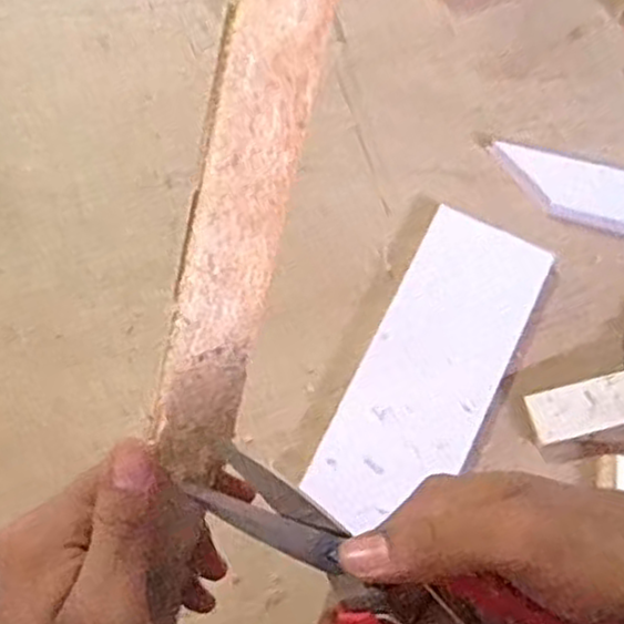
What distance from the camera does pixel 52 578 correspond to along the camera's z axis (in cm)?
27.0

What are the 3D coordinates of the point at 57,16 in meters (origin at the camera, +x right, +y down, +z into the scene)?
(-0.268, -0.309, 0.849)

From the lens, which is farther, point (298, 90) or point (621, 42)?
point (621, 42)

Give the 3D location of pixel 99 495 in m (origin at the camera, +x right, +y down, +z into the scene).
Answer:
(-0.078, 0.067, 0.286)

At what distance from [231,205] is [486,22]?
2.315 ft

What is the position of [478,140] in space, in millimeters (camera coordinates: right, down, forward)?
(163, -170, 846)

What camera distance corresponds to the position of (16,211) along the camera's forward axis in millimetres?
771

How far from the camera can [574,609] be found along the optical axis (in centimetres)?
27.7

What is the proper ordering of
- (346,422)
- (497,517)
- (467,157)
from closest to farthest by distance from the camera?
(497,517) < (346,422) < (467,157)

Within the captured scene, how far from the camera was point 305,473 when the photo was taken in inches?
27.30

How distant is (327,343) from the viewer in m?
0.752

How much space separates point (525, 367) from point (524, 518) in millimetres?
491

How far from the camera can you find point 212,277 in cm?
28.7

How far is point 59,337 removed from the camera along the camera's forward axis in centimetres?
73.1

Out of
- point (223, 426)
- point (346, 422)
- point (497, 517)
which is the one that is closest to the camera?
point (497, 517)

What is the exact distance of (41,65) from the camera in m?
0.828

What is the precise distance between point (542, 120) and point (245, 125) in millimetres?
644

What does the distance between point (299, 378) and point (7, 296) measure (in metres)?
0.285

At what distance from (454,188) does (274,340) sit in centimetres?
23.8

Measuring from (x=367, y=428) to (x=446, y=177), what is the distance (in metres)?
0.271

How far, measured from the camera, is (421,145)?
0.844 meters

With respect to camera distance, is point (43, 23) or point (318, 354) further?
point (43, 23)

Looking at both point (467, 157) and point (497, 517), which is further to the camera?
point (467, 157)
